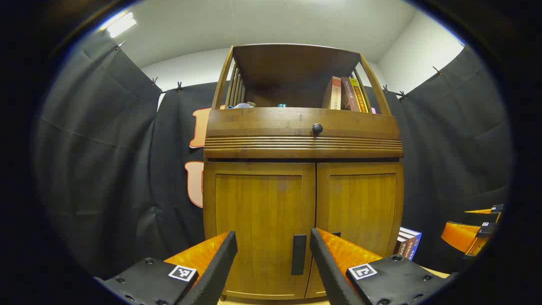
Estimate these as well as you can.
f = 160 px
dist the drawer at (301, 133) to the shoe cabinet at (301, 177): 12.4 cm
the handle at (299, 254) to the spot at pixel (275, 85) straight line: 90.0 cm
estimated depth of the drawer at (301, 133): 38.4 cm
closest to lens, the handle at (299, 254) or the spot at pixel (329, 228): The handle at (299, 254)
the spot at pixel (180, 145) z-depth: 91.9 cm
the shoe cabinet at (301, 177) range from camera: 37.1 cm
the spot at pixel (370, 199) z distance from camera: 35.9 cm
